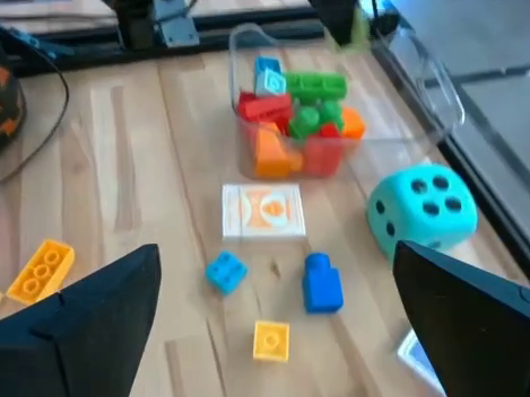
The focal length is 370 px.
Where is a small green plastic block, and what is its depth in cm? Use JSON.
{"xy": [304, 124], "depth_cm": 42.2}
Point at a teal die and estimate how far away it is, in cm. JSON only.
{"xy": [423, 206], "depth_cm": 36.8}
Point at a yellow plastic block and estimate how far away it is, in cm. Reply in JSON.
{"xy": [38, 282], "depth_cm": 35.7}
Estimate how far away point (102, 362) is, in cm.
7.2
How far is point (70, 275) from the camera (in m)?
0.378
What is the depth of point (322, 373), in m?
0.348
